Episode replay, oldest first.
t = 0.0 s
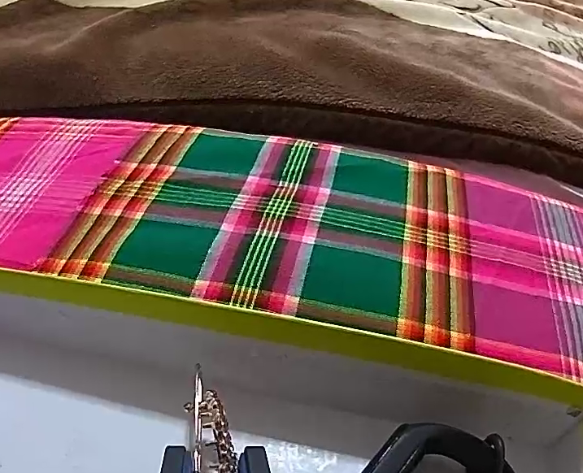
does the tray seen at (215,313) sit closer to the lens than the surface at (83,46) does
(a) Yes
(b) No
(a) Yes
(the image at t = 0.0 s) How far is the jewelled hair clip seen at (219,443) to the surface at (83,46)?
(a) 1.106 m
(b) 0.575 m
(b) 0.575 m
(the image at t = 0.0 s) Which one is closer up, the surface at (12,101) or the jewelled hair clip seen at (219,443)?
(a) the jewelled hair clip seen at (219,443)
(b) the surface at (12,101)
(a) the jewelled hair clip seen at (219,443)
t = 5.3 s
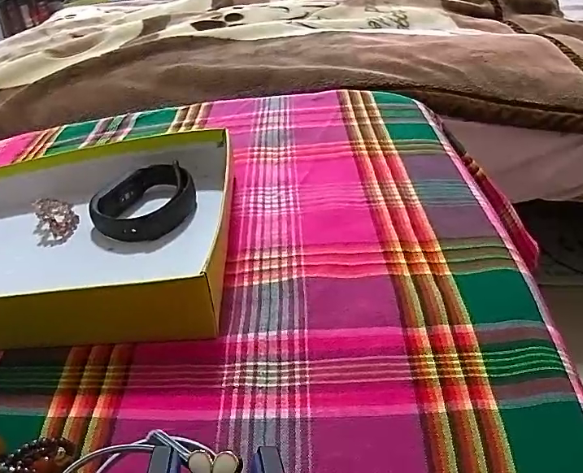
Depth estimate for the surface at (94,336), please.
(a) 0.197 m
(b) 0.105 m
(a) 0.197 m
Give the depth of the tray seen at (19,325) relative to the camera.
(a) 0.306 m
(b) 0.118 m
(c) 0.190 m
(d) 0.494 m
(c) 0.190 m
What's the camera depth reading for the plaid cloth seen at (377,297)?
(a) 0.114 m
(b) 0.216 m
(b) 0.216 m
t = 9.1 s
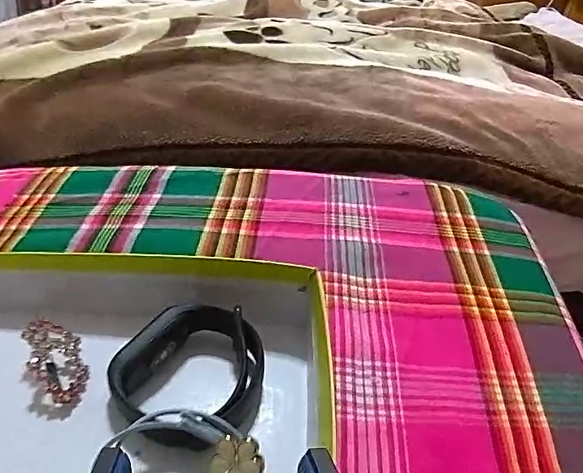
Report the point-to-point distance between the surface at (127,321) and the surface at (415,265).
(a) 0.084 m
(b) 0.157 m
(b) 0.157 m
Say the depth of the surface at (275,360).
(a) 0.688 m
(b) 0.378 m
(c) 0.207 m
(c) 0.207 m
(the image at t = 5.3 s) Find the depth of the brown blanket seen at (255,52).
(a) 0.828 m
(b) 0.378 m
(a) 0.828 m
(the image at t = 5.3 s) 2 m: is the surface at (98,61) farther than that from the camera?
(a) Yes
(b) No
(b) No
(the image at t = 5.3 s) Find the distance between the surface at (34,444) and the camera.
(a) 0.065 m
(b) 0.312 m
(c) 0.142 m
(c) 0.142 m
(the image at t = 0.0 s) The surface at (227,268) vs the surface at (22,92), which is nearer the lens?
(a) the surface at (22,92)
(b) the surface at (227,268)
(b) the surface at (227,268)
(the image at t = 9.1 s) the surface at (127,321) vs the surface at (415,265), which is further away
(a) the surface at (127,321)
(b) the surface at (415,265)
(b) the surface at (415,265)
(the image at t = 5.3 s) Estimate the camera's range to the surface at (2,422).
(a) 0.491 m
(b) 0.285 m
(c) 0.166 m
(c) 0.166 m
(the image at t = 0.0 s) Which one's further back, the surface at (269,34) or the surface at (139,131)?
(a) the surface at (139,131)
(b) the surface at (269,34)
(b) the surface at (269,34)
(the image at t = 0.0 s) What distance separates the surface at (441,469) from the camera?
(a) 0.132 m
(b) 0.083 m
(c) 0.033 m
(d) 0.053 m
(a) 0.132 m
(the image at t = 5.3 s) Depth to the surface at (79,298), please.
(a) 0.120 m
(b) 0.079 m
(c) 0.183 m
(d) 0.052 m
(c) 0.183 m
